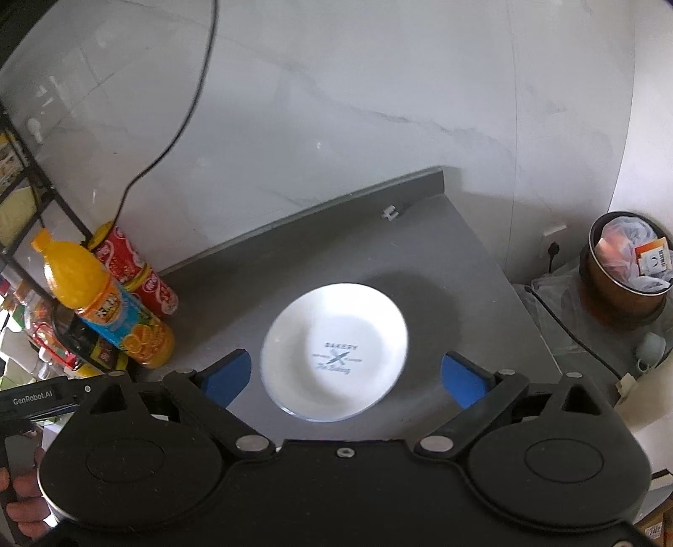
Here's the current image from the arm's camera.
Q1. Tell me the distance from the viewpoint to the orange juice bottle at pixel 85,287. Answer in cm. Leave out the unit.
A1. 29.5

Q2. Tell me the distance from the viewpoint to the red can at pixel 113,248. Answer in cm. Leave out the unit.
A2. 39.2

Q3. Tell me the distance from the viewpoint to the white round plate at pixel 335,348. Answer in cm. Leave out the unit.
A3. 37.1

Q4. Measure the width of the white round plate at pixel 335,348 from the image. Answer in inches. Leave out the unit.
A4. 6.9

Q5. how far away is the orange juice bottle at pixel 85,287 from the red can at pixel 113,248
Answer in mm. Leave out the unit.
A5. 120

